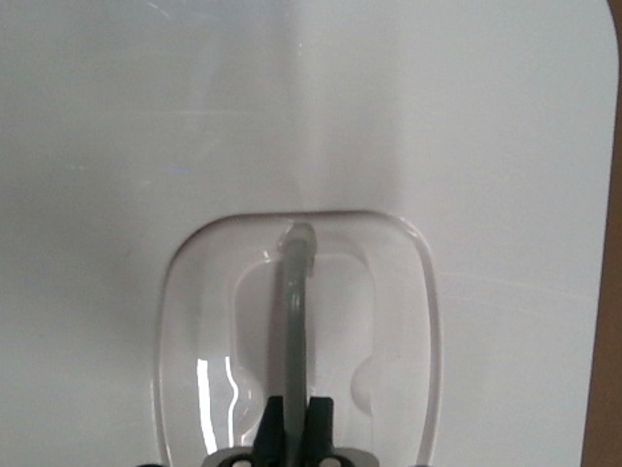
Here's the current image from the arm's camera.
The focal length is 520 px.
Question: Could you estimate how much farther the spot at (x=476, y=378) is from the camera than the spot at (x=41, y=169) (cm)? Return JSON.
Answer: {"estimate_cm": 2.5}

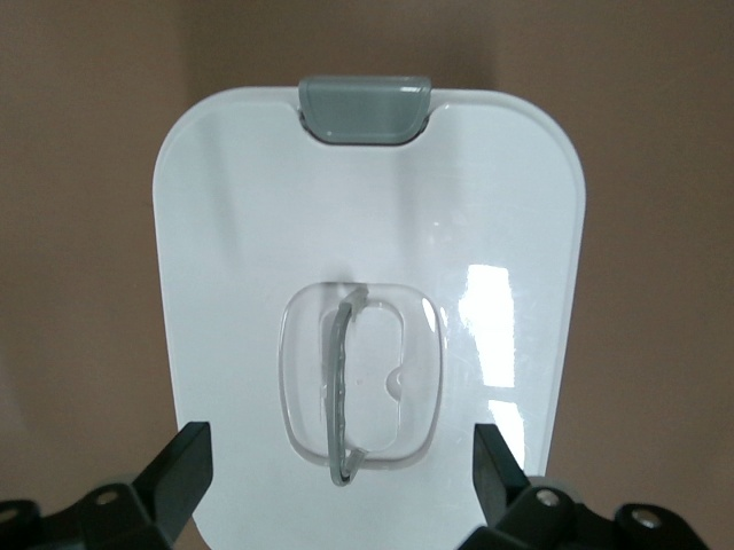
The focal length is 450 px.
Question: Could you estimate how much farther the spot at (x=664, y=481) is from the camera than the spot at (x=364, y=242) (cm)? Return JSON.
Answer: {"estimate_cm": 20.3}

